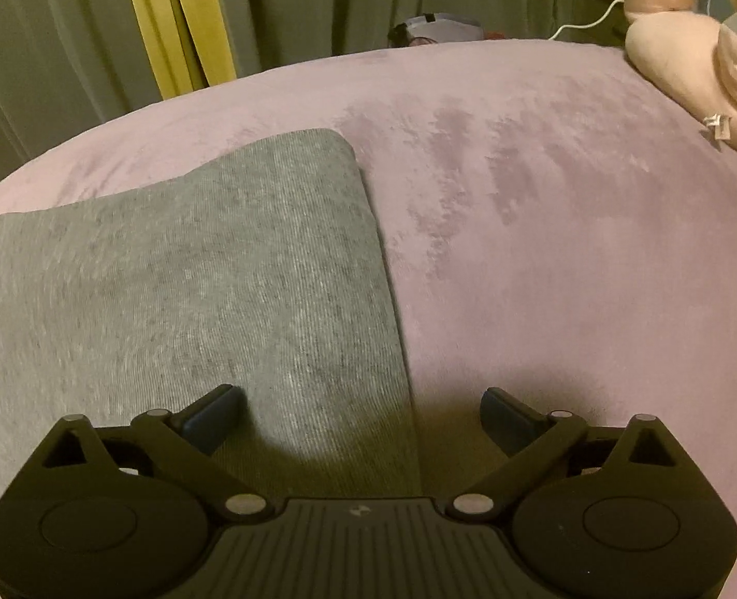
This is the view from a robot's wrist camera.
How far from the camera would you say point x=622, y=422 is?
13.3 cm

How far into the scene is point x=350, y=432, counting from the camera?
13.7 cm

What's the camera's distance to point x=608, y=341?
15.4 cm

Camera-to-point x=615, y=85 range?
28.5 cm

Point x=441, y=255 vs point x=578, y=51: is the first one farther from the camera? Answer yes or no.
no

